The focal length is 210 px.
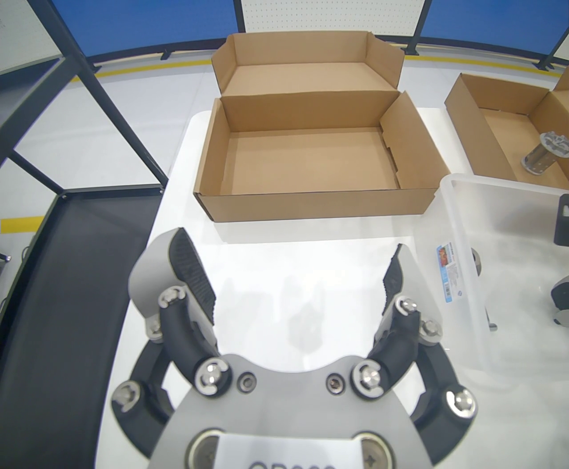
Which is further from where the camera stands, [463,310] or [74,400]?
[74,400]

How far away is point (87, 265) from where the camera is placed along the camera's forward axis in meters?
0.430

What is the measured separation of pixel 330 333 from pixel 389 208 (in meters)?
0.183

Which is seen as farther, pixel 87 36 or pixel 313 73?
pixel 87 36

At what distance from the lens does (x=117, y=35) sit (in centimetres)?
138.8

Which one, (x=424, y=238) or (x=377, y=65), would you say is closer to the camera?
(x=424, y=238)

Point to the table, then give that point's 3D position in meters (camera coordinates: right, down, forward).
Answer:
(310,231), at (0.044, -0.007, 0.301)

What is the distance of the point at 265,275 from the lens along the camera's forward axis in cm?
27.6

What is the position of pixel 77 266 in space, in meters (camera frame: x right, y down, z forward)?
(-0.432, 0.064, 0.430)

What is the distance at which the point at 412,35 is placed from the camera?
1.461 metres

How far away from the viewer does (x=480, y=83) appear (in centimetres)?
38.2

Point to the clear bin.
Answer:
(458, 249)

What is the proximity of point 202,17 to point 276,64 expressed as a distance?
1.550 m

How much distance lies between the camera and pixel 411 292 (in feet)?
0.286

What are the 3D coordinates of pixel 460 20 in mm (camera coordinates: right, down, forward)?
(1329, -1597, 1341)

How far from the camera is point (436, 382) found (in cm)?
6.8

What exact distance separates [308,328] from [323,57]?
1.798ft

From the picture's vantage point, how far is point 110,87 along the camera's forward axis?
1.502 meters

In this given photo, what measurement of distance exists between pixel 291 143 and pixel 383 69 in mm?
236
